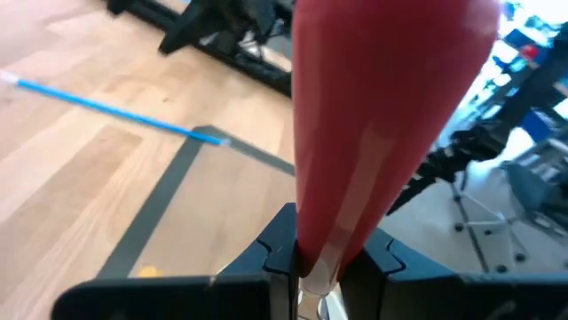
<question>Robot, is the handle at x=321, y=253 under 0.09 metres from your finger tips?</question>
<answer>yes</answer>
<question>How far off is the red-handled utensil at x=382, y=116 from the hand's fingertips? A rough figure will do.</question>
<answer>7 centimetres</answer>
